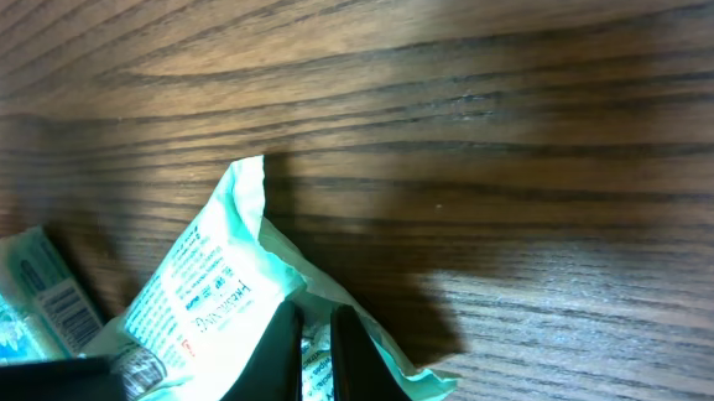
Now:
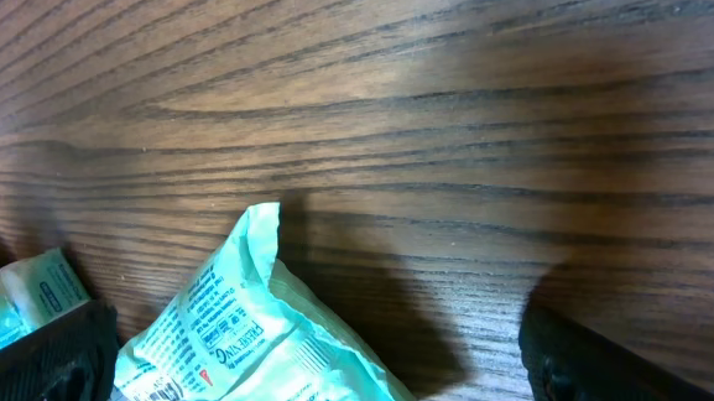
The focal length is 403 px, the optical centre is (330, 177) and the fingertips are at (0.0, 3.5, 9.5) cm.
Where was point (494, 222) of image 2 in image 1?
[480, 181]
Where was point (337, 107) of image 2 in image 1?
[315, 63]
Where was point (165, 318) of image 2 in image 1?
[148, 289]
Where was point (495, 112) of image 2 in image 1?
[481, 61]
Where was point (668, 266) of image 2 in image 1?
[664, 222]
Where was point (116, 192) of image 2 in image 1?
[94, 166]
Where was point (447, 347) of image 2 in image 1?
[435, 313]
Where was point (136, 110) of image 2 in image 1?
[109, 77]
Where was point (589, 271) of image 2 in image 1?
[580, 230]
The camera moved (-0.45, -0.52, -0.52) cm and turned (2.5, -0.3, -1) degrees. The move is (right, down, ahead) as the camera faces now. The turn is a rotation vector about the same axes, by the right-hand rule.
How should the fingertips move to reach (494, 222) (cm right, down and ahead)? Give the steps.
In image 1: (480, 181)
Lens distortion: small
Corrected for the turn = (480, 181) rotated by (-2.5, 0.3, 1) degrees = (482, 201)
Disparity in y = 201 − 222 = -21 px
Pixels from centre = 201 − 177 = 24 px
Depth = (focal length × move down − pixels from centre × move ahead) / disparity = (403 × (-0.52) − 24 × (-0.52)) / (-21) = (-209.56 − (-12.48)) / (-21) = -197.08 / (-21) = 9.4 cm
Right of the camera = (x − centre x) × depth / focal length = (494 − 330) × 9.4 / 403 = 3.8 cm
Down from the camera = (y − centre y) × depth / focal length = (222 − 177) × 9.4 / 403 = 1.0 cm
Offset = (right, down, depth) − fingertips = (3.8, 1.0, 9.4) − (0.0, 3.5, 9.5) = (3.8, -2.5, -0.1) cm
Would closing now pinch that exact spot? no
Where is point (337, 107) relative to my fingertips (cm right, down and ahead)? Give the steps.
In image 1: (315, 63)
Lens distortion: small
Corrected for the turn = (315, 63) rotated by (-2.5, 0.3, 1) degrees = (319, 82)
Disparity in y = 82 − 107 = -25 px
Pixels from centre = 82 − 177 = -95 px
Depth = (focal length × move down − pixels from centre × move ahead) / disparity = (403 × (-0.52) − (-95) × (-0.52)) / (-25) = (-209.56 − 49.4) / (-25) = -258.96 / (-25) = 10.4 cm
Right of the camera = (x − centre x) × depth / focal length = (337 − 330) × 10.4 / 403 = 0.2 cm
Down from the camera = (y − centre y) × depth / focal length = (107 − 177) × 10.4 / 403 = -1.8 cm
Offset = (right, down, depth) − fingertips = (0.2, -1.8, 10.4) − (0.0, 3.5, 9.5) = (0.2, -5.3, 0.9) cm
Would closing now pinch that exact spot? no
